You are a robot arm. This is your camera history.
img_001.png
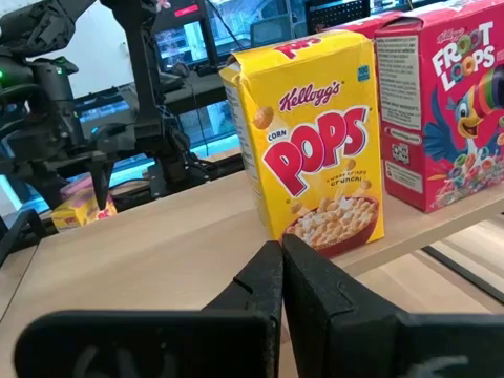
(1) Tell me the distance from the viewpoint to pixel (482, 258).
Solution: 39.3 cm
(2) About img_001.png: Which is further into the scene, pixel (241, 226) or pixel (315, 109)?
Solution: Pixel (241, 226)
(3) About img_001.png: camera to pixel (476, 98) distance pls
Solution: 21.5 cm
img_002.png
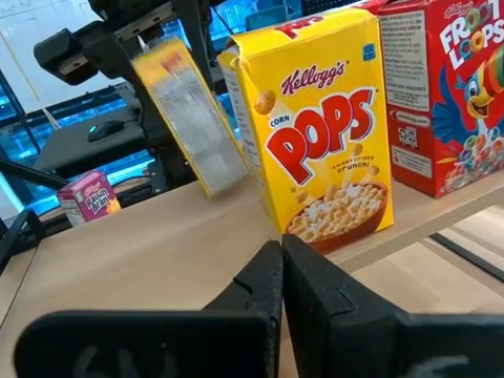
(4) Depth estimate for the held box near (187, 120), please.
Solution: 26.2 cm
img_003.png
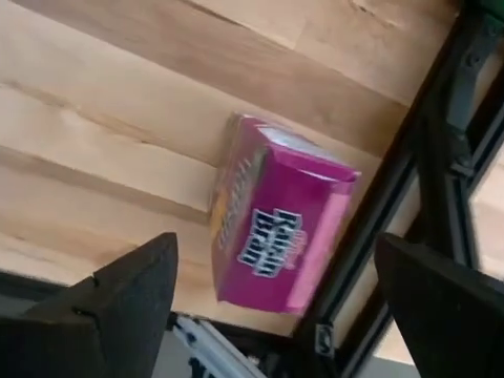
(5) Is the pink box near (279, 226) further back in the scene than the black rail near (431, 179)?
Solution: No
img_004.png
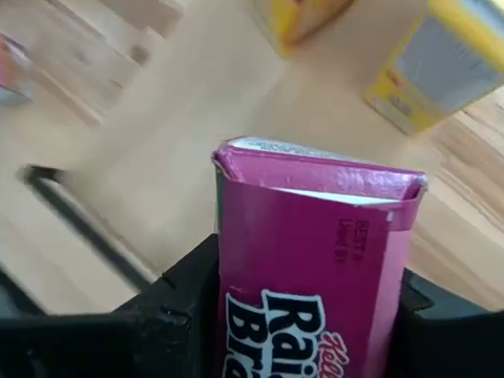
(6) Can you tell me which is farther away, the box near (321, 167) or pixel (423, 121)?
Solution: Pixel (423, 121)
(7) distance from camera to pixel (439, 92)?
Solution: 15.1 cm
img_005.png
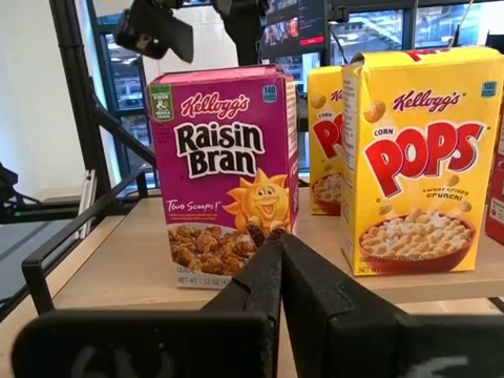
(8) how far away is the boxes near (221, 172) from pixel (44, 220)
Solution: 75.9 cm
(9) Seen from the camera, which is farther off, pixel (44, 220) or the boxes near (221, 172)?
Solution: Pixel (44, 220)
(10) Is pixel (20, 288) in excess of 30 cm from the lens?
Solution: Yes
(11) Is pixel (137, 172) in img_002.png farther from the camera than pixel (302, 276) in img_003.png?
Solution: Yes
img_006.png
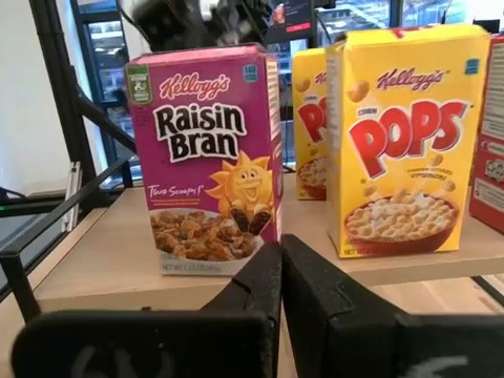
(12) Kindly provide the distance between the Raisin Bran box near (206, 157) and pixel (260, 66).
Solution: 5.3 cm
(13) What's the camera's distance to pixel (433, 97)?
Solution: 17.7 cm
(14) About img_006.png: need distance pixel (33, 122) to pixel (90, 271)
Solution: 332.2 cm
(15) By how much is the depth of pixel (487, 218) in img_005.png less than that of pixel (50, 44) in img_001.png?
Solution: 19.0 cm
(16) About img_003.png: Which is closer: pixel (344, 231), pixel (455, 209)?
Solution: Pixel (455, 209)
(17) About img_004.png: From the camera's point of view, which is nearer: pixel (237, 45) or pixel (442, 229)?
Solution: Pixel (237, 45)
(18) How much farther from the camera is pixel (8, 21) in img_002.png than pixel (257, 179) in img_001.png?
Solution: 253.1 cm
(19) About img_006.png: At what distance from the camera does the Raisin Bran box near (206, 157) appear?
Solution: 17.9 cm
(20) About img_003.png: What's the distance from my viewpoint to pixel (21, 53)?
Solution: 20.9 cm
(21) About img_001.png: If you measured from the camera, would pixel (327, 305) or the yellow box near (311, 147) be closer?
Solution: Pixel (327, 305)
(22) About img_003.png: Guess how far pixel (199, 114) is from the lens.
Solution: 23.9 cm
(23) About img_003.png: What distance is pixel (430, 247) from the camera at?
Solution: 21.0 cm
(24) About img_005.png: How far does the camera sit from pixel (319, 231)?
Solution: 28.0 cm
